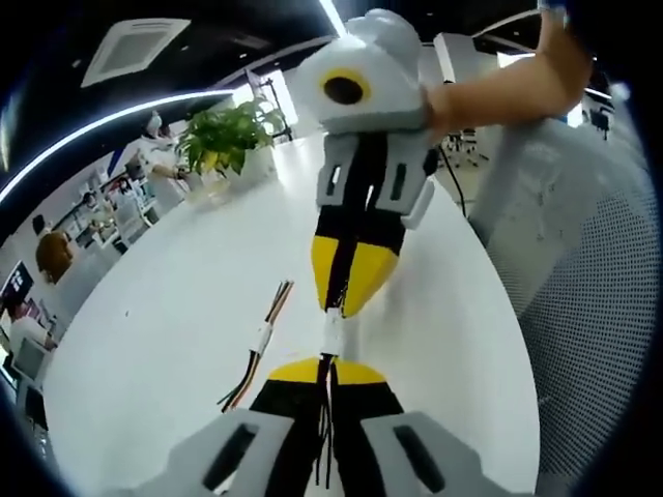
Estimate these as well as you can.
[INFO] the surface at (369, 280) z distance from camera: 12.6 cm
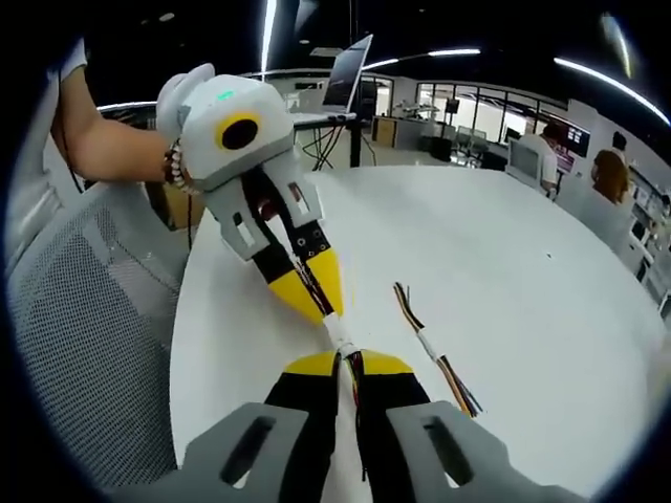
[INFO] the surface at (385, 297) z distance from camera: 22.9 cm
